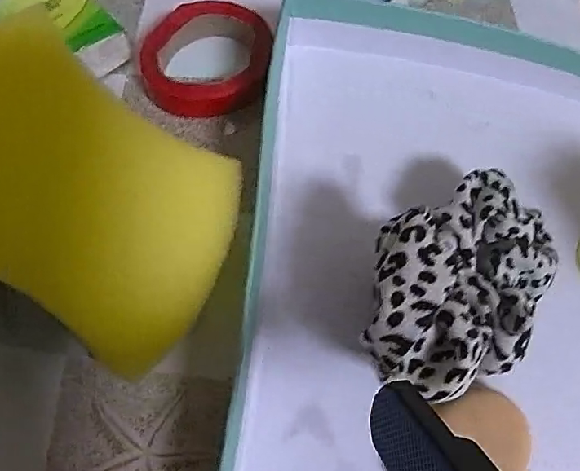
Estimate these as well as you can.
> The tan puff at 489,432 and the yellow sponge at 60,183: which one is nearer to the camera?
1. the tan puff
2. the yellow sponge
2
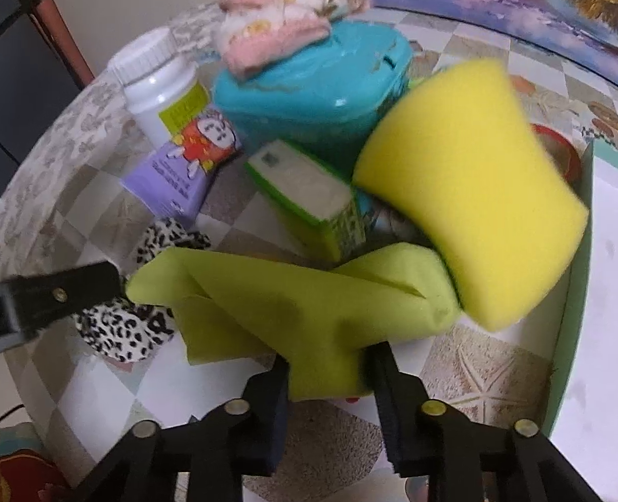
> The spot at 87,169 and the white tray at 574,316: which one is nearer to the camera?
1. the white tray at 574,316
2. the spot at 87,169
1
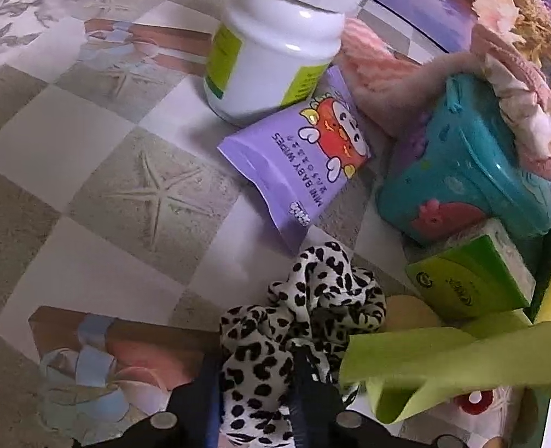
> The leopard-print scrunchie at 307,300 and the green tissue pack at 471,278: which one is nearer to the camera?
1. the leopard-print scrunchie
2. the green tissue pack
1
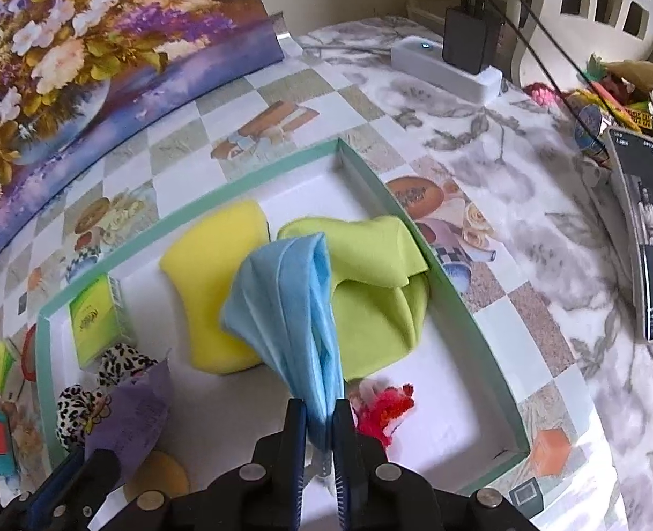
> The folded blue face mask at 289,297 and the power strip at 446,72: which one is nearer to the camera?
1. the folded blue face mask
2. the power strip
1
